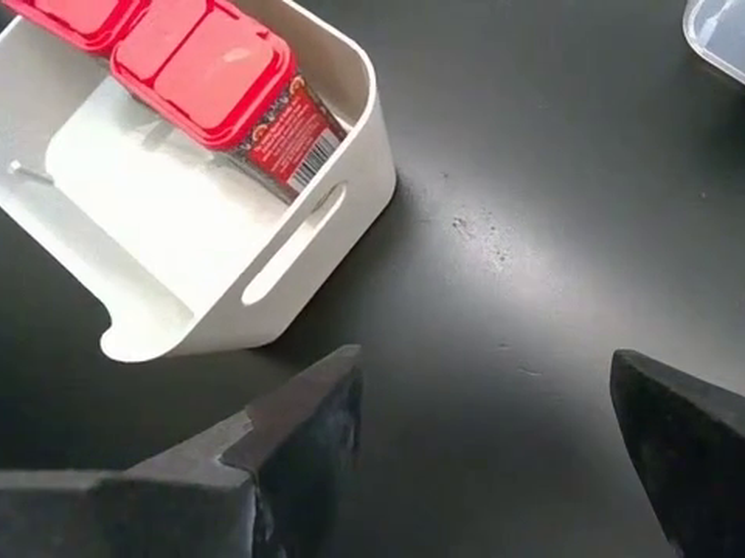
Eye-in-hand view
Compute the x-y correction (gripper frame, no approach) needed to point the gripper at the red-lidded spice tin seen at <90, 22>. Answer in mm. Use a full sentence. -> It's 148 mm left and 82 mm up in the gripper's frame.
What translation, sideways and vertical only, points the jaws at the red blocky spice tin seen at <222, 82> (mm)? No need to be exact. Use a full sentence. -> Move 88 mm left and 59 mm up to align with the red blocky spice tin seen at <222, 82>.
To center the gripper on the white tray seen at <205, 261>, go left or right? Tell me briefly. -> Left, I think.
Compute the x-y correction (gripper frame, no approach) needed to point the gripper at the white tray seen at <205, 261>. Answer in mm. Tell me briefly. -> The gripper should go 133 mm left and 25 mm down.
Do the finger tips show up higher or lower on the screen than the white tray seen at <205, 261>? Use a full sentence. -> In the 2D image, the finger tips appear lower than the white tray seen at <205, 261>.
